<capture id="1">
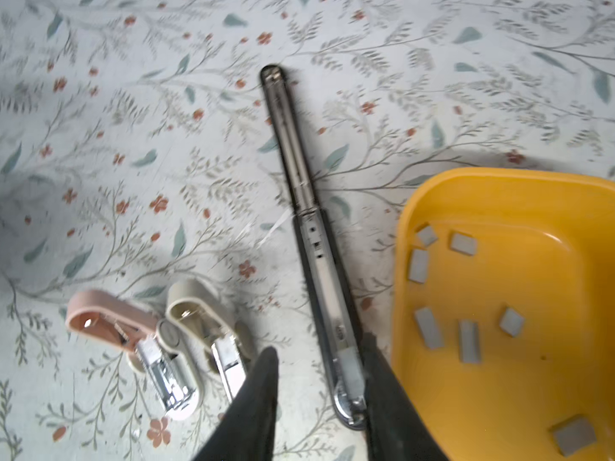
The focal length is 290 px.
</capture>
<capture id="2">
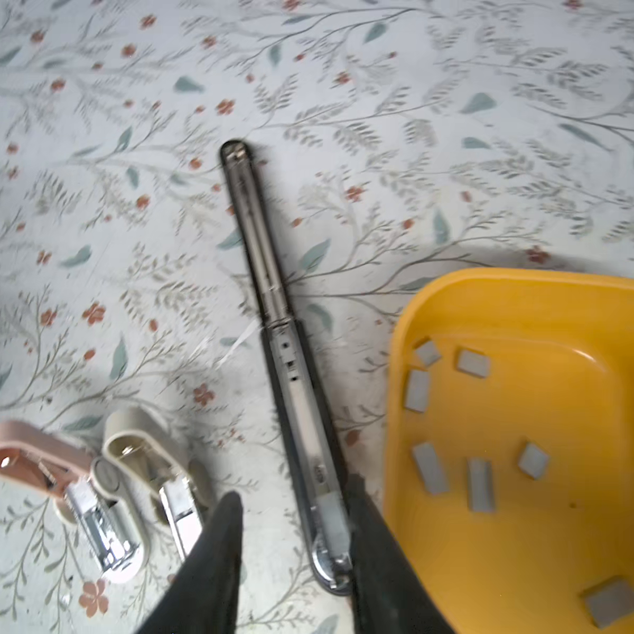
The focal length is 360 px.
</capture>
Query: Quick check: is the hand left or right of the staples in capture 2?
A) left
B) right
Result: A
